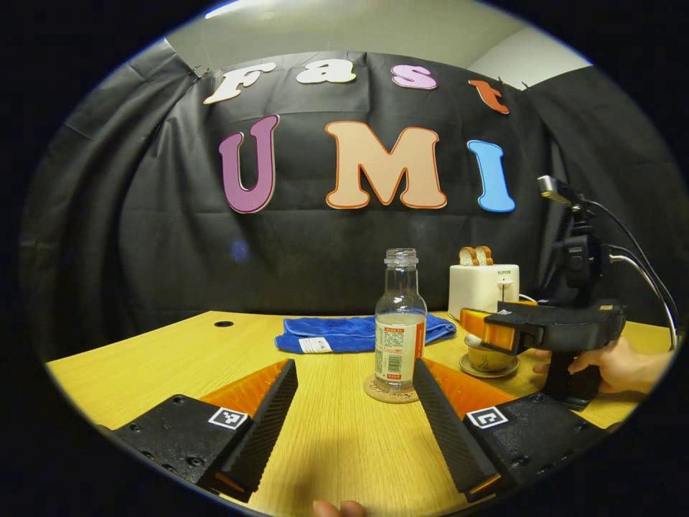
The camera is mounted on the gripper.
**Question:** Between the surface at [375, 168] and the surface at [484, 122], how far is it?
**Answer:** approx. 20.0 inches

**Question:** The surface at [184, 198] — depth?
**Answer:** approx. 24.4 inches

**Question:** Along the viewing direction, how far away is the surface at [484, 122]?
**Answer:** approx. 22.8 inches

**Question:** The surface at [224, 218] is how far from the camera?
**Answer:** approx. 24.7 inches

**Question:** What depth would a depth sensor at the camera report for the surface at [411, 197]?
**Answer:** approx. 22.9 inches

